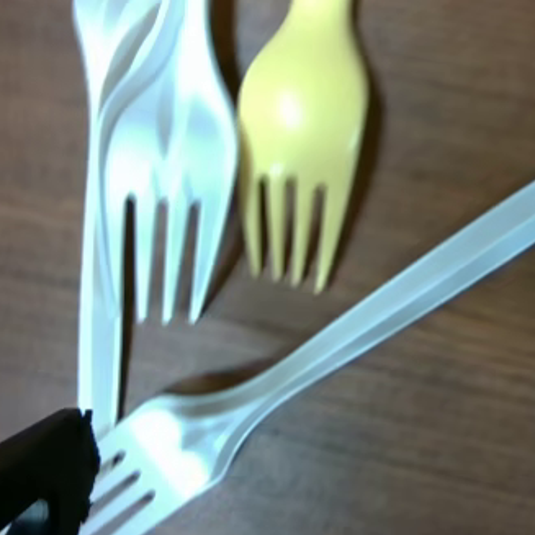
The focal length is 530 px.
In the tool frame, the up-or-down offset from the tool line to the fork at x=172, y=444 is 1 inch down.
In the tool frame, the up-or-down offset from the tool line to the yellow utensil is 2 inches up.
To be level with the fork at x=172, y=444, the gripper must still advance 1 inch.
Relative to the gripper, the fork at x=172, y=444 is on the left.
